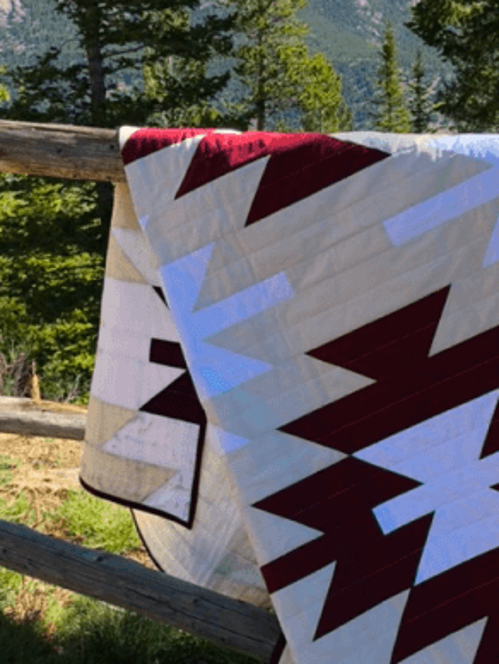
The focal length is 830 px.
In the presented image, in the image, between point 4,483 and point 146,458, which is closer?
point 146,458

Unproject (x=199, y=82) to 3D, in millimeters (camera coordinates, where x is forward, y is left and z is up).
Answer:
(17892, 1088, 5442)

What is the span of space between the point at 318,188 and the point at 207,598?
142 centimetres

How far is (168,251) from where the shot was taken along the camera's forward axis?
8.05ft

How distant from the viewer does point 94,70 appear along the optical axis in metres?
16.7

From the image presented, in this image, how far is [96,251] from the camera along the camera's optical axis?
16642 millimetres

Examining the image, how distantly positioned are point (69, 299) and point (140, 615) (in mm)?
14301

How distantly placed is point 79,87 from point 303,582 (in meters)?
16.0

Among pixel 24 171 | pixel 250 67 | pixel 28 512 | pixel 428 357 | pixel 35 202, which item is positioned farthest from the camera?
pixel 250 67

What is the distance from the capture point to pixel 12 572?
366 centimetres

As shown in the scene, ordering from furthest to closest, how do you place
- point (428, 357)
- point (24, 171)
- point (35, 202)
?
point (35, 202)
point (24, 171)
point (428, 357)

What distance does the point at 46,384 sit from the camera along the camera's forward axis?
1529 cm

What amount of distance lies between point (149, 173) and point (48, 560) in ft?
4.75

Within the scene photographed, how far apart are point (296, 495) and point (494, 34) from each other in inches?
351

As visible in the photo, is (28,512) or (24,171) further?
(28,512)

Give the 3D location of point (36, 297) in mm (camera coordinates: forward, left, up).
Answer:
(16983, 4159, 714)

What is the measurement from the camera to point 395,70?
4404cm

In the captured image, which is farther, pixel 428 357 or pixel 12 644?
pixel 12 644

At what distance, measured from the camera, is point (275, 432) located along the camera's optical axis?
2373 millimetres

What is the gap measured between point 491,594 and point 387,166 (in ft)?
4.05

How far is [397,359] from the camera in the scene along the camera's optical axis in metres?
2.31

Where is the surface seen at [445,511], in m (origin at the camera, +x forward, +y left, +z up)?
(2.33, -0.55, -0.50)

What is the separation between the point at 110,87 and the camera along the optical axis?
1712 cm
